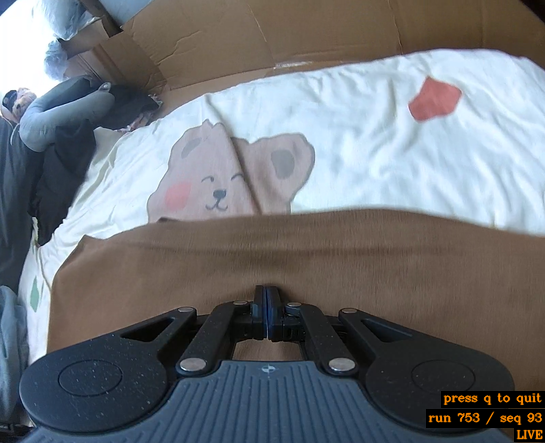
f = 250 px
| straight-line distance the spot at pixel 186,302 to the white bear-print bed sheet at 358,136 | 20.2 cm |
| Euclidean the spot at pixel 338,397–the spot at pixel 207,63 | 55.3 cm |
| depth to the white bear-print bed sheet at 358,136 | 20.8 cm |
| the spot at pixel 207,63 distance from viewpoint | 42.7 cm |
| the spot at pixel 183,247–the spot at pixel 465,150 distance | 25.5 cm |
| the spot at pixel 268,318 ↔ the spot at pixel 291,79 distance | 30.4 cm |
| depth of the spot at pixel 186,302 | 18.3 cm |
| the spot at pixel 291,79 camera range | 29.2 cm |
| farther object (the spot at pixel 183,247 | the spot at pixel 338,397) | the spot at pixel 183,247 |
